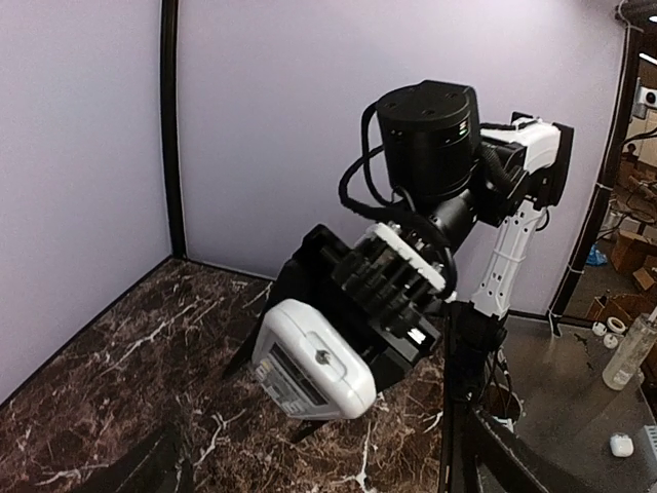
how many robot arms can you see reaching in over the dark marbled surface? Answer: one
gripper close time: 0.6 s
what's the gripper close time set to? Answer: 0.6 s
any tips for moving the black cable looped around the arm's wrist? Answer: leave slack, don't snag or yank it
Judging by depth only, is the surface at (580, 179) nearer to the viewer than the spot at pixel (313, 359)? Reply YES or NO. Answer: NO.
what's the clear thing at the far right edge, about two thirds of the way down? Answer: looks like a clear bottle
